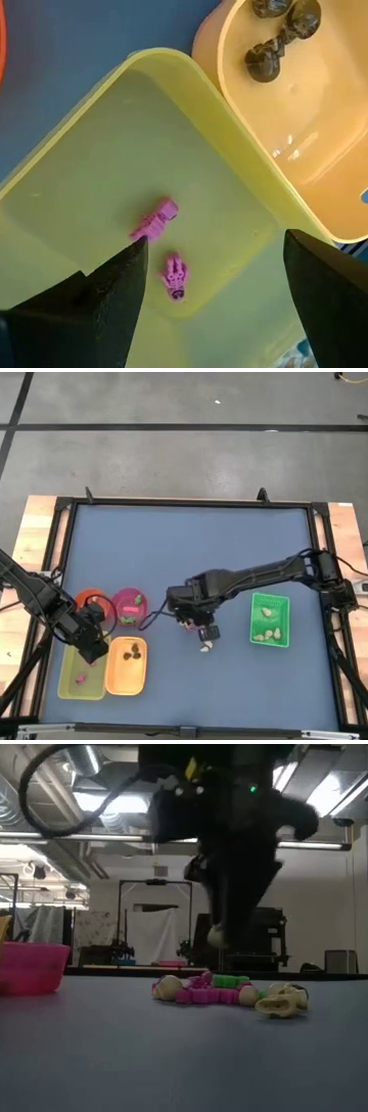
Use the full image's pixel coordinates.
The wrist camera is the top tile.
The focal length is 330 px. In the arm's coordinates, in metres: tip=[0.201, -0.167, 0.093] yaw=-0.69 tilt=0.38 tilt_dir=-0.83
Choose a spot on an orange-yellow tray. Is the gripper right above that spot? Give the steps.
Orange-yellow tray: pixel (360, 113)
Going straight down, the gripper lands at: (133, 158)
Offset right in the picture ≈ 0.157 m
Offset up in the picture ≈ 0.020 m
Picture right, in the arm's axes = (cos(yaw), sin(yaw)) = (cos(-0.69), sin(-0.69)) = (0.771, -0.637)
Picture up, in the arm's axes = (-sin(yaw), cos(yaw)) = (0.637, 0.771)
Move = offset right · picture right + offset up · picture up = 0.157 · (0.771, -0.637) + 0.020 · (0.637, 0.771) = (0.134, -0.085) m
New position = tip + move = (0.201, -0.167) + (0.134, -0.085) = (0.335, -0.252) m
Distance to move = √(0.134² + (-0.085)²) = 0.159 m
Lined up (within 0.02 m)? 0.159 ≥ 0.02, so no
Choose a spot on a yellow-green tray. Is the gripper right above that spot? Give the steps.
Yellow-green tray: pixel (52, 175)
Going straight down, the gripper lands at: (133, 158)
Offset right in the picture ≈ -0.046 m
Offset up in the picture ≈ -0.004 m
Picture right, in the arm's axes = (cos(yaw), sin(yaw)) = (cos(-0.69), sin(-0.69)) = (0.771, -0.637)
Picture up, in the arm's axes = (-sin(yaw), cos(yaw)) = (0.637, 0.771)
Move = offset right · picture right + offset up · picture up = -0.046 · (0.771, -0.637) + (-0.004) · (0.637, 0.771) = (-0.038, 0.026) m
New position = tip + move = (0.201, -0.167) + (-0.038, 0.026) = (0.163, -0.141) m
Distance to move = √((-0.038)² + 0.026²) = 0.046 m
Lined up (within 0.02 m)? 0.046 ≥ 0.02, so no
